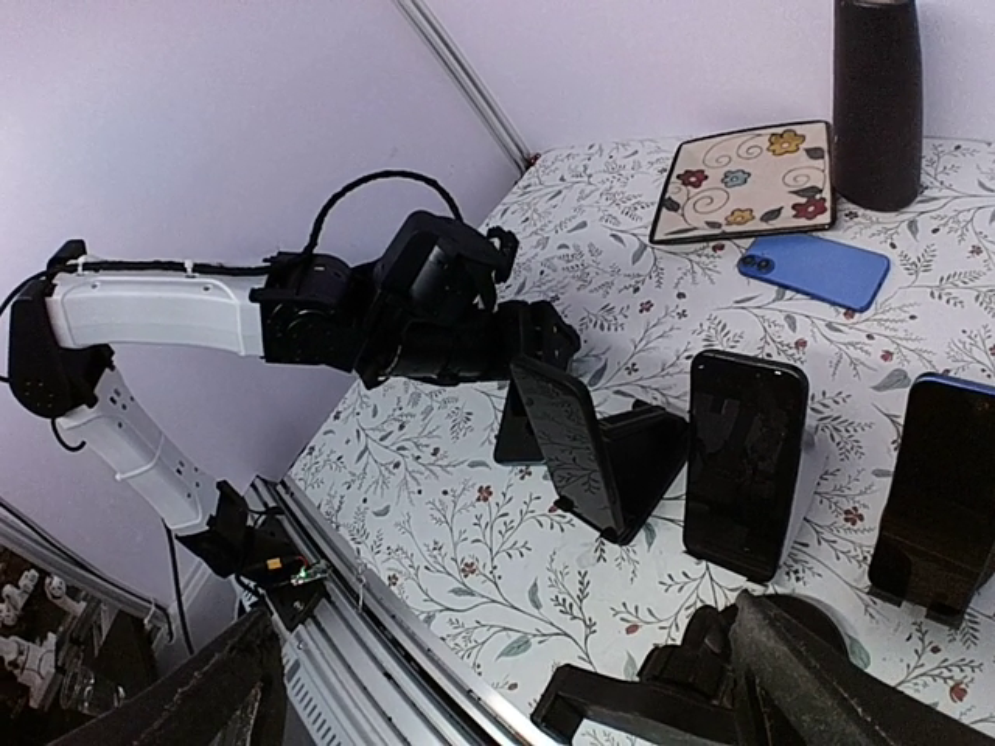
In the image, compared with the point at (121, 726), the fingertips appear higher.
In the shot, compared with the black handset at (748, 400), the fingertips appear lower.
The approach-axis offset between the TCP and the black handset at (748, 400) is 17.1 cm.
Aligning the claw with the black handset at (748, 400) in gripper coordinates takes 13.5 cm to the right and 4.1 cm down.
